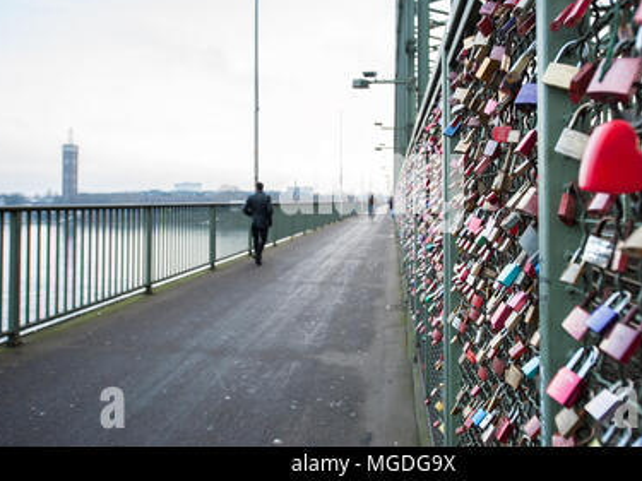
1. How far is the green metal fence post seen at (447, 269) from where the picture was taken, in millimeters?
2473 millimeters
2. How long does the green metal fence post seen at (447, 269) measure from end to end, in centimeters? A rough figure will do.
179 centimeters
